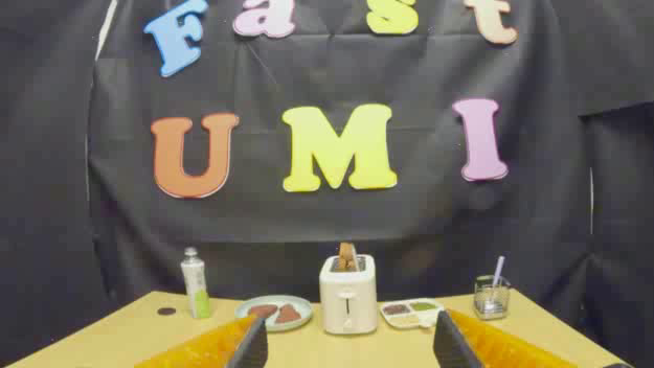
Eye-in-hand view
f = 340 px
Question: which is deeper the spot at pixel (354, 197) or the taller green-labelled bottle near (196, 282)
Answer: the spot at pixel (354, 197)

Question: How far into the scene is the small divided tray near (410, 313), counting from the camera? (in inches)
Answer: 30.8 in

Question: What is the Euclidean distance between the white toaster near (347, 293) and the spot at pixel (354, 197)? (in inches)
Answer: 15.2 in

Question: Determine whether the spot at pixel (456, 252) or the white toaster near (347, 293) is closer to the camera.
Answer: the white toaster near (347, 293)

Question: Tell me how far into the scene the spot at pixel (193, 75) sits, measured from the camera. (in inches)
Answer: 42.9 in

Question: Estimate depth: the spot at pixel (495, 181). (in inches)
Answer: 38.5 in

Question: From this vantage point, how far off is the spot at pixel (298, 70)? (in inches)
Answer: 42.3 in

